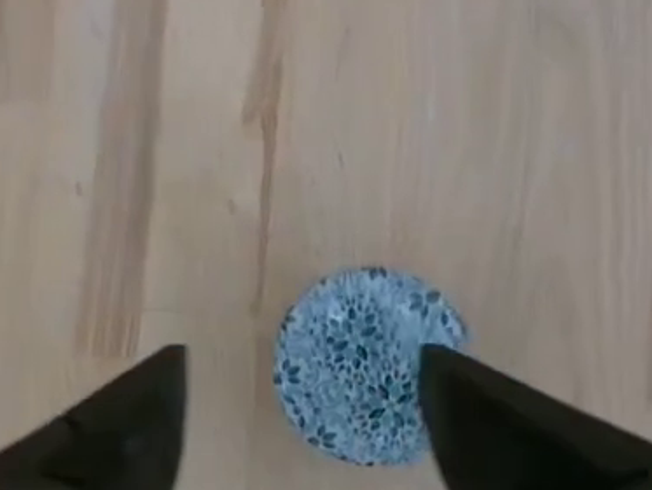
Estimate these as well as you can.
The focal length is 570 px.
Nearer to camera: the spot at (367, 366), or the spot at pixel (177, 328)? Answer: The spot at (367, 366)
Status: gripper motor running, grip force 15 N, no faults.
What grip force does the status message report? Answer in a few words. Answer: 15 N
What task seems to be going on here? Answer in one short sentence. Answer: The gripper seems to be reaching for or placing a round patterned item on a wooden surface.
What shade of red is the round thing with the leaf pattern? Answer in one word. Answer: Blue
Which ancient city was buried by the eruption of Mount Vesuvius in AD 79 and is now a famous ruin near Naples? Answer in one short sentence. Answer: The city was Pompeii.
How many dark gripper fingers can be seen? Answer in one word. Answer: Two
